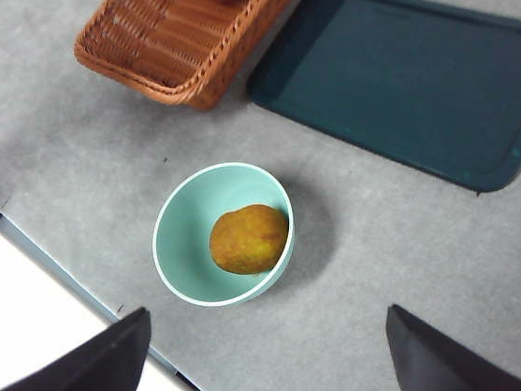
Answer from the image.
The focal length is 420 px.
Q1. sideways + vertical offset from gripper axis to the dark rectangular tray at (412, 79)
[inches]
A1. Shift 5.1 inches right and 2.0 inches up.

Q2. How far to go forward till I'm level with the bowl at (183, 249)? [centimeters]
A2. 23.4 centimeters from the fingertips.

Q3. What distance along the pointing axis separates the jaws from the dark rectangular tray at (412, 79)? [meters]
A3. Roughly 0.299 meters ahead of the tips.

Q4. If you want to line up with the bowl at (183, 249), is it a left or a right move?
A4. Left for the bowl at (183, 249).

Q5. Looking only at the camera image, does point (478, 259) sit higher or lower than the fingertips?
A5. In the camera image, point (478, 259) appears higher than the fingertips.

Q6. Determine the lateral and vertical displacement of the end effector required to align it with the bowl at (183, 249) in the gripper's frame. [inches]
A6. Go 3.0 inches left and 3.5 inches down.

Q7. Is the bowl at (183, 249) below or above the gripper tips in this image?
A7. In the image, the bowl at (183, 249) is above the gripper tips.

